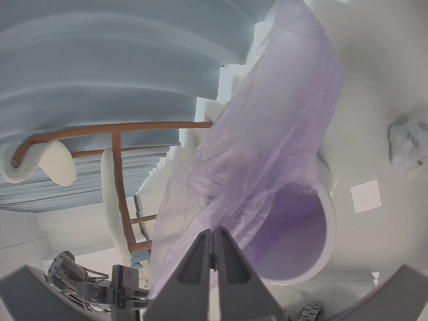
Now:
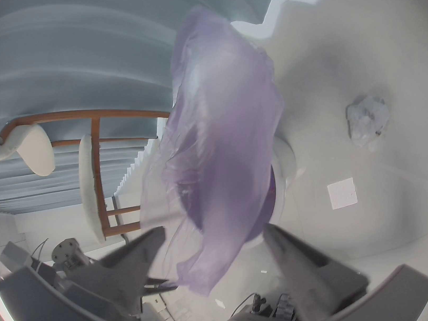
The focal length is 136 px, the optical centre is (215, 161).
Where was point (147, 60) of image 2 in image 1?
[166, 69]
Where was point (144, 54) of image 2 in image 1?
[163, 62]
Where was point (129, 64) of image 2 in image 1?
[147, 74]
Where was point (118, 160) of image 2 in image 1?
[139, 165]
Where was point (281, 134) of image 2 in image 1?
[317, 151]
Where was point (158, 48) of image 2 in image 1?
[177, 54]
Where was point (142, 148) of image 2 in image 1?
[164, 155]
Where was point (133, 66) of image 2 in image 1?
[152, 76]
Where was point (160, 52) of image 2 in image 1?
[180, 59]
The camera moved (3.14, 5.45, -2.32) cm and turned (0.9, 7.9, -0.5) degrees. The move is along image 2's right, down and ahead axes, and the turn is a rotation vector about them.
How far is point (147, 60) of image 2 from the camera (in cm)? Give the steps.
In image 1: (166, 69)
Lens distortion: too large to triangulate
Depth ≈ 35.7 cm
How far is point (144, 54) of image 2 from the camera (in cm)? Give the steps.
In image 1: (163, 62)
Lens distortion: too large to triangulate
Depth ≈ 33.7 cm
